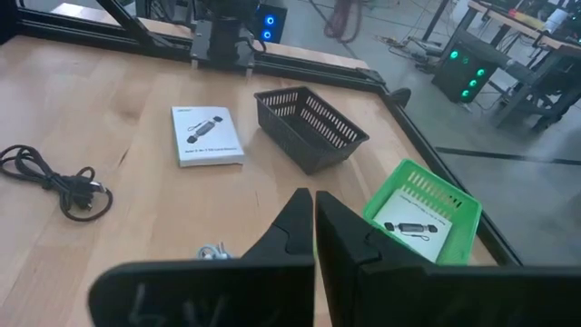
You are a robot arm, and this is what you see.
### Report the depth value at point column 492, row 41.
Looks like 134.3 in.

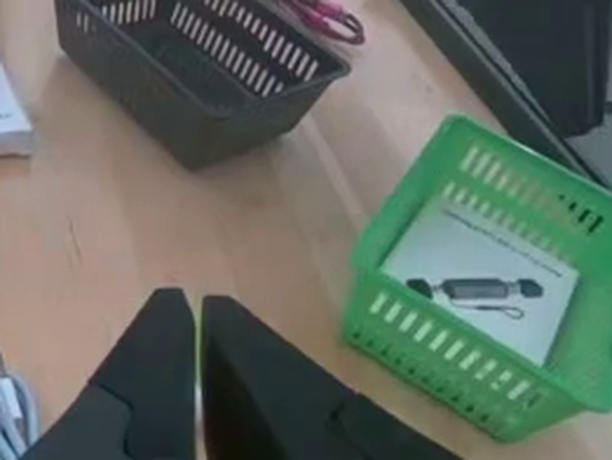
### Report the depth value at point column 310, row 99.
Looks like 17.4 in.

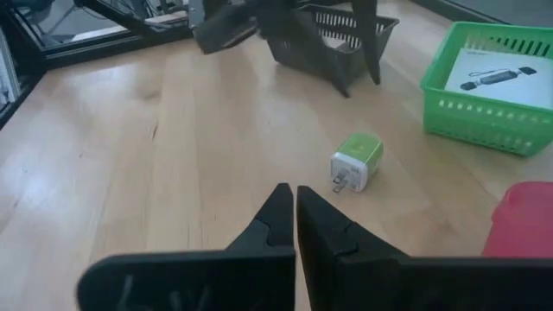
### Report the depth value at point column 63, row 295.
Looks like 8.2 in.

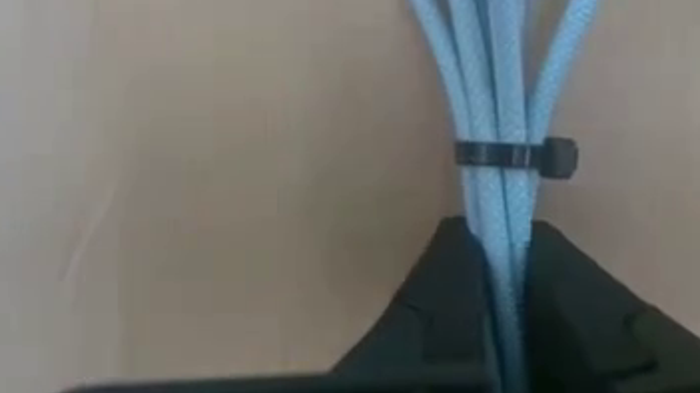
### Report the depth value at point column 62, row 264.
Looks like 4.5 in.

